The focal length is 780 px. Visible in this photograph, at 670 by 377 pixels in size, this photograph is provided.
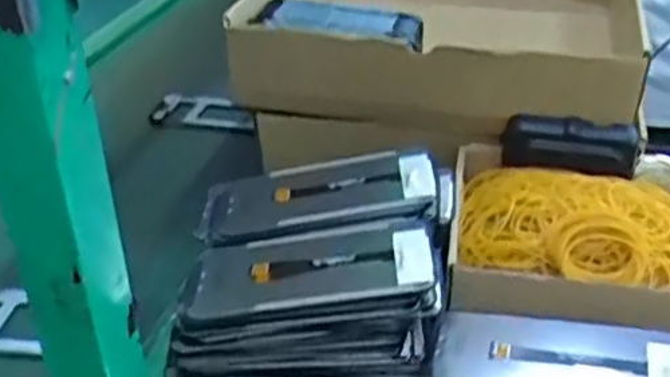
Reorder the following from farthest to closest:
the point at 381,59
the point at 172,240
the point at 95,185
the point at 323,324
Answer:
the point at 172,240 → the point at 381,59 → the point at 323,324 → the point at 95,185

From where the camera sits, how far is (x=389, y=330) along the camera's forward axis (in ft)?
1.655

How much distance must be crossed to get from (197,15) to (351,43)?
955 millimetres

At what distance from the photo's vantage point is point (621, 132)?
0.648m

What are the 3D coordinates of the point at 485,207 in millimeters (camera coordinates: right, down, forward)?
(115, 14, 600)

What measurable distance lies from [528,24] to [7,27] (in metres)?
0.772

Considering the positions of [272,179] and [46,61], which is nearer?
[46,61]

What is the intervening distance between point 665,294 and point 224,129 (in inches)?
21.76

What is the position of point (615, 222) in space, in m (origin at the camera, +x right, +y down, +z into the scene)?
(0.199, 0.024, 0.560)

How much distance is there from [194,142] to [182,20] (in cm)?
67.6

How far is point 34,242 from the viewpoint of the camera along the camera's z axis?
39.7 cm

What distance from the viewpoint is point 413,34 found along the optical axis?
721mm

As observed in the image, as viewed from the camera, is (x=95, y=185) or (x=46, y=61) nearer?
(x=46, y=61)

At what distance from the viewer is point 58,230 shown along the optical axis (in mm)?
391

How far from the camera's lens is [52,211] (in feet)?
1.265

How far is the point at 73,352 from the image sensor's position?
436mm

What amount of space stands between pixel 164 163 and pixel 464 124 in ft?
1.296

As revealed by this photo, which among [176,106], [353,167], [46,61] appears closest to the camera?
[46,61]

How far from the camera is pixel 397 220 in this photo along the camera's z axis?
53.2 cm

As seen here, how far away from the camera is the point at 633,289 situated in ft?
1.752

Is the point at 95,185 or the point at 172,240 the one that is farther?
the point at 172,240

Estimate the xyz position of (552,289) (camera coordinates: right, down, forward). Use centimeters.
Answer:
(15.0, 6.9, 54.3)

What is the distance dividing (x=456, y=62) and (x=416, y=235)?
0.690 ft
